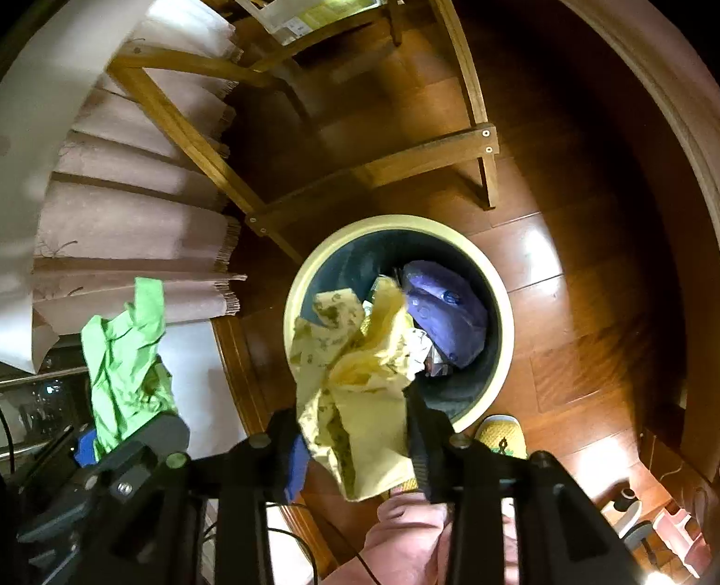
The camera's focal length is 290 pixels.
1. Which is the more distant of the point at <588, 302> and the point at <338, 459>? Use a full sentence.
Of the point at <588, 302> and the point at <338, 459>, the one with the larger depth is the point at <588, 302>.
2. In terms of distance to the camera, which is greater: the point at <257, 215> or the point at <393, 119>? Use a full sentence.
Of the two, the point at <257, 215> and the point at <393, 119>, the farther is the point at <393, 119>.
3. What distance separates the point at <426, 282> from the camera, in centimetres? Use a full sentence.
The photo places the point at <426, 282> at a depth of 36.9 centimetres.
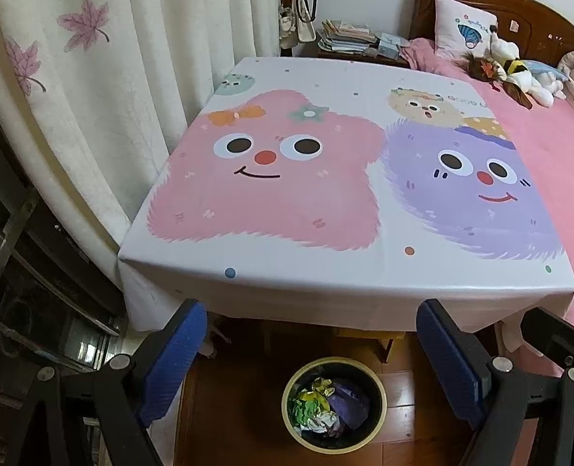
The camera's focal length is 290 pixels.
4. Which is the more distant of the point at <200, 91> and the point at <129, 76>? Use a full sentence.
Of the point at <200, 91> and the point at <129, 76>, the one with the larger depth is the point at <200, 91>.
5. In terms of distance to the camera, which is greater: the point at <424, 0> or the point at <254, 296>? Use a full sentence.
Of the two, the point at <424, 0> and the point at <254, 296>, the farther is the point at <424, 0>.
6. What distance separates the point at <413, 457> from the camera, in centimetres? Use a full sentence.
The photo places the point at <413, 457> at a depth of 64.4 centimetres.
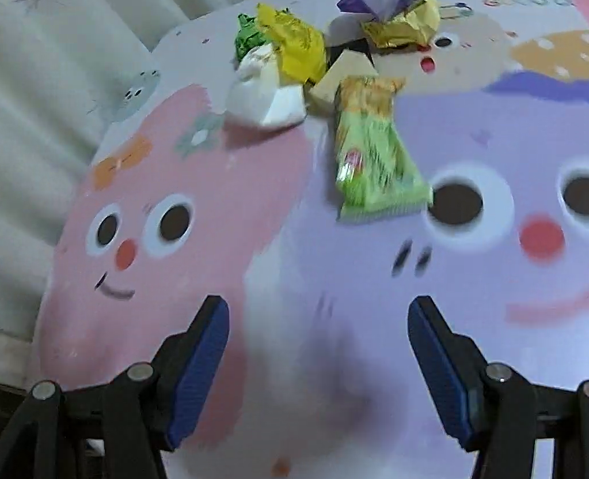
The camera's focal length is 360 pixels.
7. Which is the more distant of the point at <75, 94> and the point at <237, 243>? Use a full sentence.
Of the point at <75, 94> and the point at <237, 243>, the one with the larger depth is the point at <75, 94>.
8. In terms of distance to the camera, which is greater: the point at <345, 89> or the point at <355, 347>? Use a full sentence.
Of the two, the point at <345, 89> and the point at <355, 347>, the farther is the point at <345, 89>.
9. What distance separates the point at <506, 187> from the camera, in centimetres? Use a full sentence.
The photo places the point at <506, 187> at a depth of 21.2 centimetres.
